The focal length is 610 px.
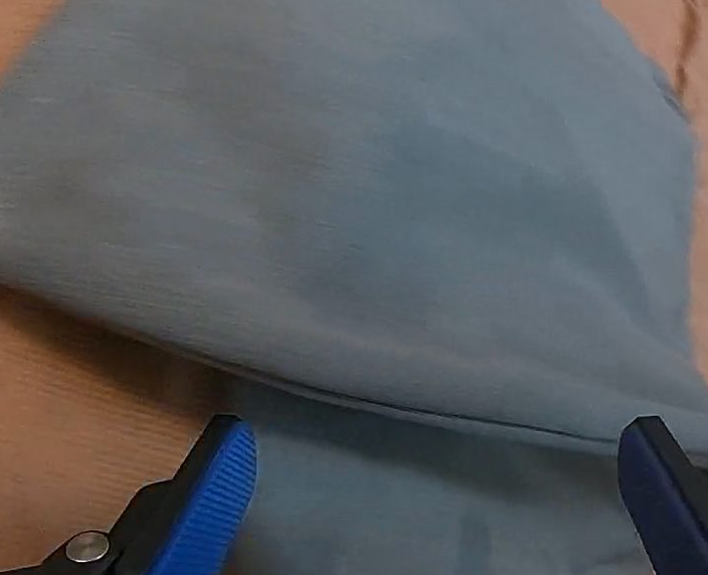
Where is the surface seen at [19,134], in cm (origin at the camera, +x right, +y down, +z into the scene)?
(-7.0, -3.0, 11.1)

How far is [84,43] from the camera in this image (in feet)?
0.404

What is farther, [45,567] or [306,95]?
[306,95]

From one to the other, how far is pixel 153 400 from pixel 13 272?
44mm

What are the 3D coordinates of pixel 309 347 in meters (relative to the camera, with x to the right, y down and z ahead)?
(-0.009, 0.013, 0.130)

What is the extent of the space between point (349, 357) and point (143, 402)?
0.048 meters

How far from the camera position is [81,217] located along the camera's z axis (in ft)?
0.368

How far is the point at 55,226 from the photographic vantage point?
0.109 m

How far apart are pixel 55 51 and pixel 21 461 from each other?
0.288 ft

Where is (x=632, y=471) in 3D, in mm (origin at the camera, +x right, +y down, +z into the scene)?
(47, 32, 94)

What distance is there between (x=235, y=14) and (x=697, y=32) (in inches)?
21.49

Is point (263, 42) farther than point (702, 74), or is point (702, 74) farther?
point (702, 74)

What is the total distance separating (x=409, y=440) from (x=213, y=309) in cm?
6.5

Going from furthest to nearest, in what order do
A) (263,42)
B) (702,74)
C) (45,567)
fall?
(702,74) → (263,42) → (45,567)

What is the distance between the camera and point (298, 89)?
14.9cm

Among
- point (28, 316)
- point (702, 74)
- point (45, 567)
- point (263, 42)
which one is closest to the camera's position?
point (45, 567)

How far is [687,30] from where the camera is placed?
0.500m

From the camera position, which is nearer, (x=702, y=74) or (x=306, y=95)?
(x=306, y=95)

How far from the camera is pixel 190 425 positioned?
13.7 centimetres

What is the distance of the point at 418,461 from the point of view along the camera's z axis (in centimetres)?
15.7

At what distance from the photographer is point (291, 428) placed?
14.3 centimetres

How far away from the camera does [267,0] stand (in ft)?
0.486
